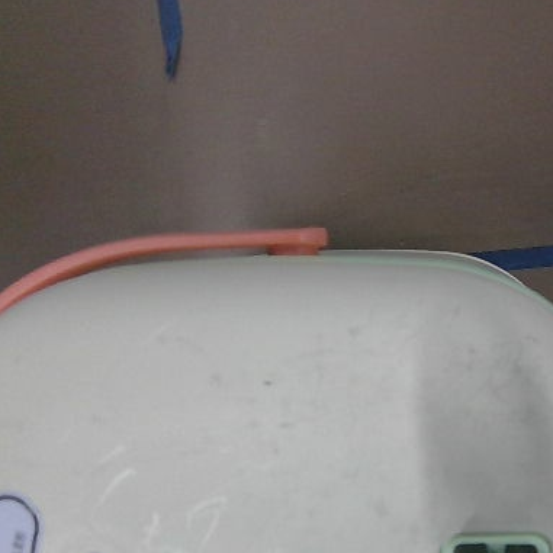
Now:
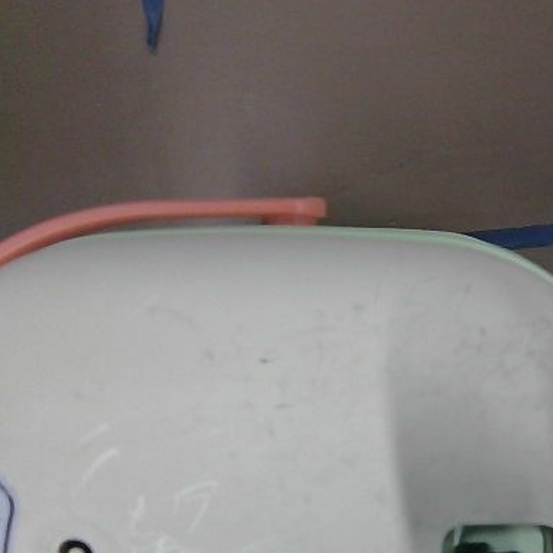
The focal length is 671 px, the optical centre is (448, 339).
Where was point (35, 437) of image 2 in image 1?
[61, 458]
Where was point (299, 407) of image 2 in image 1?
[305, 431]
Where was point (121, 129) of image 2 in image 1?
[140, 154]
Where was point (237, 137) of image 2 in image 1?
[251, 161]
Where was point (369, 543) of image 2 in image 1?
out of view
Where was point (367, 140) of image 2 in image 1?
[376, 164]
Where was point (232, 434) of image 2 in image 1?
[243, 456]
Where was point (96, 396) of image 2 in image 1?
[117, 420]
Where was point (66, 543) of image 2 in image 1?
out of view
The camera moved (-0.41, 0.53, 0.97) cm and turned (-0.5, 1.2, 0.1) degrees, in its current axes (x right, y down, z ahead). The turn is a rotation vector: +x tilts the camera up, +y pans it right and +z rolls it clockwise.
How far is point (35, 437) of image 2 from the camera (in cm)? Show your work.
In image 1: (61, 458)
Lens distortion: small
Without the rotation = (61, 458) rotated by (0.5, -1.2, -0.1) degrees = (43, 454)
Shift in y = 454 - 437 = 17 px
Pixels from centre = 454 - 339 = 115 px
Depth = (focal length × move down - pixels from centre × move ahead) / shift = (671 × 0.53 - 115 × 0.97) / 17 = (355.63 - 111.55) / 17 = 244.08 / 17 = 14.4 cm
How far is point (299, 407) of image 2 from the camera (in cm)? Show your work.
In image 1: (305, 431)
Lens distortion: small
Without the rotation = (305, 431) rotated by (0.5, -1.2, -0.1) degrees = (291, 426)
Shift in y = 426 - 407 = 19 px
Pixels from centre = 426 - 339 = 87 px
Depth = (focal length × move down - pixels from centre × move ahead) / shift = (671 × 0.53 - 87 × 0.97) / 19 = (355.63 - 84.39) / 19 = 271.24 / 19 = 14.3 cm
